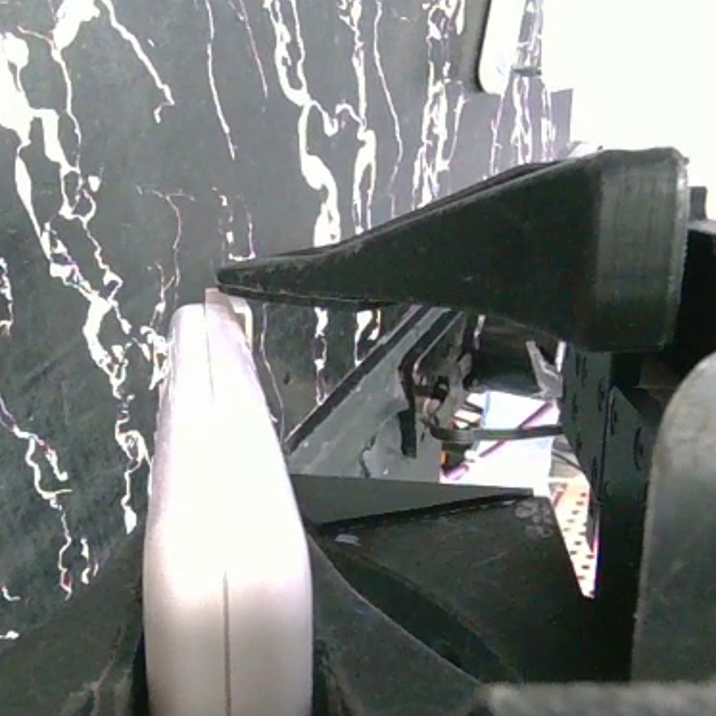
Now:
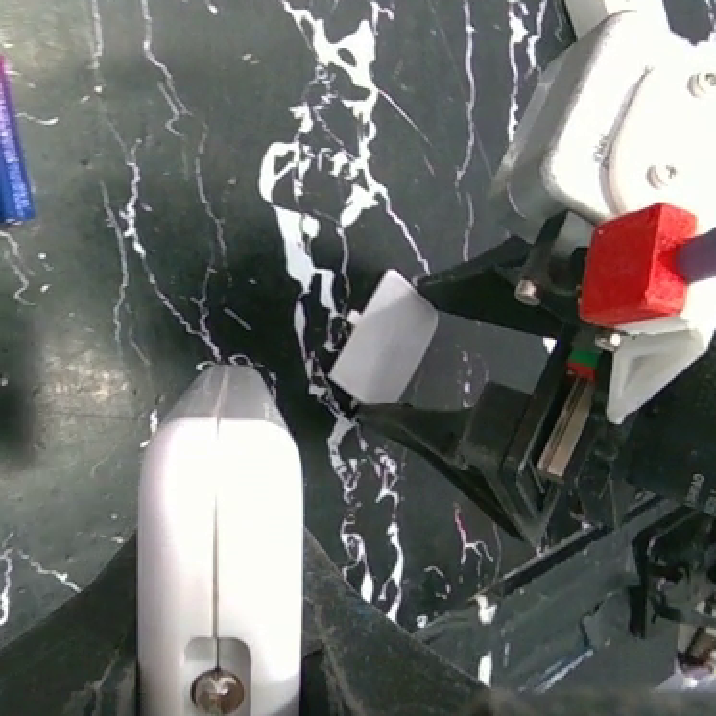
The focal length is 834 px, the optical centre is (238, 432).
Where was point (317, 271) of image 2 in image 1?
[36, 113]
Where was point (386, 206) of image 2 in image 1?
[110, 16]
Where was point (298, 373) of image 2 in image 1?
[33, 252]
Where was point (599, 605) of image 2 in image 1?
[375, 437]
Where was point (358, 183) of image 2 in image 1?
out of view
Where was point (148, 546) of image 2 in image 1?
moved
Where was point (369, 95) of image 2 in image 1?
out of view
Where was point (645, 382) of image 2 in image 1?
hidden
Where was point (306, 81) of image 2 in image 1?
out of view
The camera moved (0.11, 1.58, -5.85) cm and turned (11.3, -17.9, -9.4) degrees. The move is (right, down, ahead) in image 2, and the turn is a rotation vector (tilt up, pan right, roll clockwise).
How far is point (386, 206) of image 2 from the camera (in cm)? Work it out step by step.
Same point in image 1: (110, 16)
Lens distortion: small
Without the rotation = (110, 16) rotated by (-11.3, 17.9, 9.4) degrees = (425, 209)
Disparity in x = 425 − 386 = 39 px
Pixels from centre = 425 − 238 = 187 px
Depth = (focal length × move right − pixels from centre × move ahead) / disparity = (834 × 0.11 − 187 × (-5.85)) / 39 = (91.74 − (-1093.95)) / 39 = 1185.69 / 39 = 30.4 cm
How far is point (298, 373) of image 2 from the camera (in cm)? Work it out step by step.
Same point in image 1: (33, 252)
Lens distortion: small
Without the rotation = (33, 252) rotated by (-11.3, 17.9, 9.4) degrees = (316, 413)
Disparity in y = 413 − 373 = 40 px
Pixels from centre = 413 − 432 = -19 px
Depth = (focal length × move down − pixels from centre × move ahead) / disparity = (834 × 1.58 − (-19) × (-5.85)) / 40 = (1317.72 − 111.15) / 40 = 1206.57 / 40 = 30.2 cm
